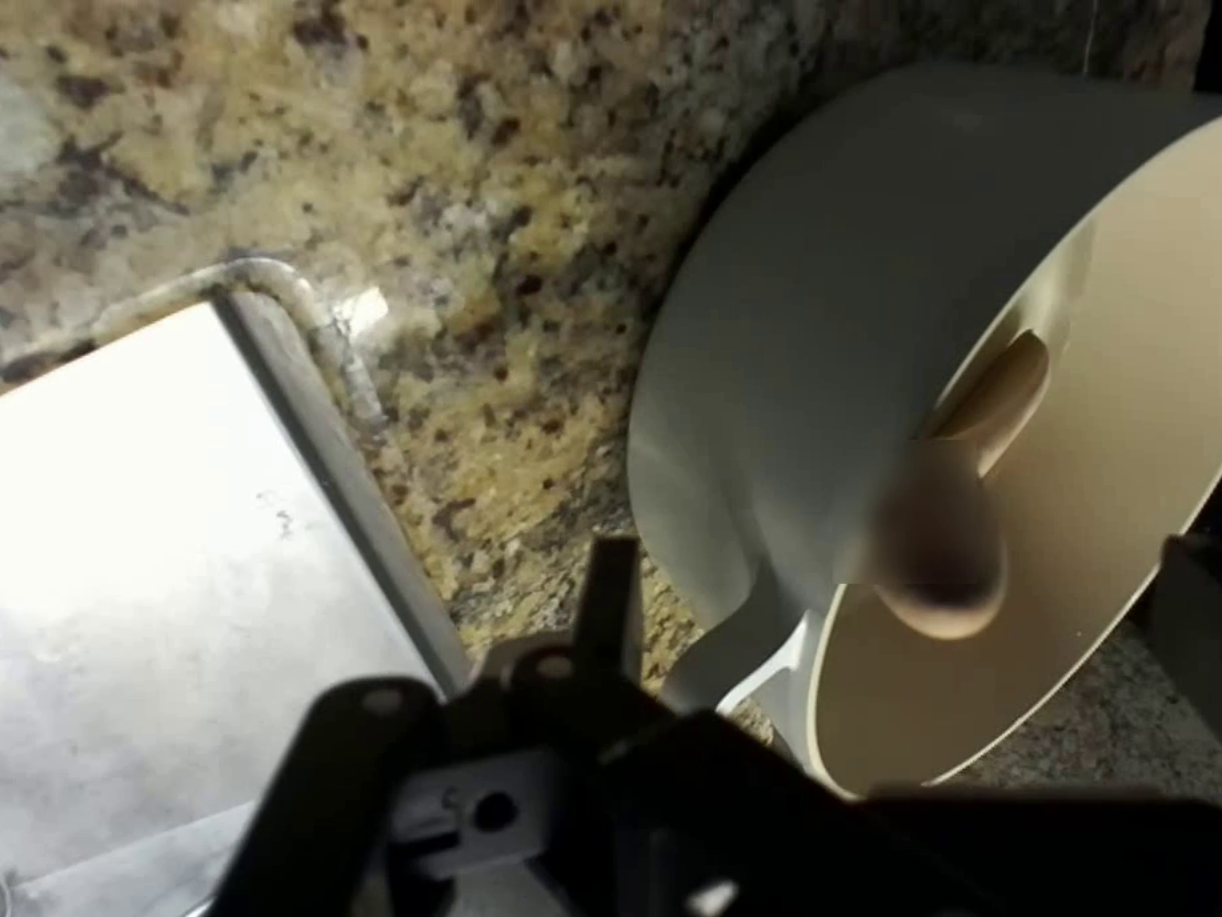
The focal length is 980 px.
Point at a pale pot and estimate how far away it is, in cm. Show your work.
Pixel: (825, 293)
Edges: (766, 716), (1105, 84)
Apparent span = sqrt((1105 - 766)^2 + (716 - 84)^2) = 717 px
Actual span: about 19.6 cm
Depth = focal length * actual span / apparent span = 980 * 19.6 / 717 = 26.8 cm
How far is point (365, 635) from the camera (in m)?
0.500
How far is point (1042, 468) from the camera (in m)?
0.440
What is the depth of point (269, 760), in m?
0.507
